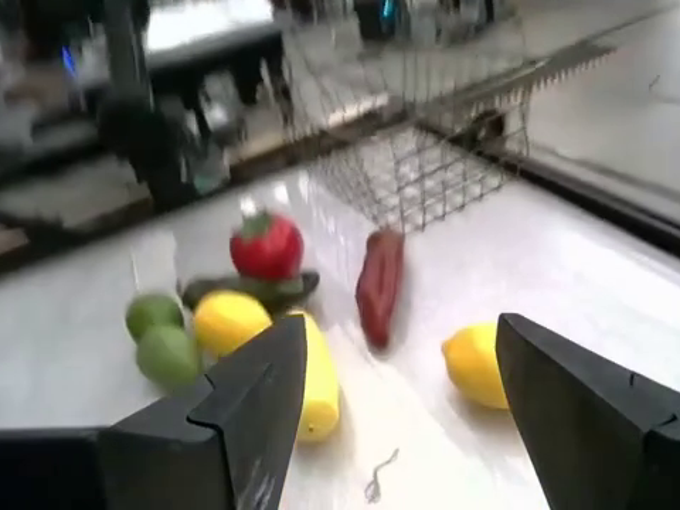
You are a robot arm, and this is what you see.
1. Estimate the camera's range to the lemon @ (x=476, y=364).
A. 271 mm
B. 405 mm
A
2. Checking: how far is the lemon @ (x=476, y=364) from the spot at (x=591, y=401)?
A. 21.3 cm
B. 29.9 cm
A
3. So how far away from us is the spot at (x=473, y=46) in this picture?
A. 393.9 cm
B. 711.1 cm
A
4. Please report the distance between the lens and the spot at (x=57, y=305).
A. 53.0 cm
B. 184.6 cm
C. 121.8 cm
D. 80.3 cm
A
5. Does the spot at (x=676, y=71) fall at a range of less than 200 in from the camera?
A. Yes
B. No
A
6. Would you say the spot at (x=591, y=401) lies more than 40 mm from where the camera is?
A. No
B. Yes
B
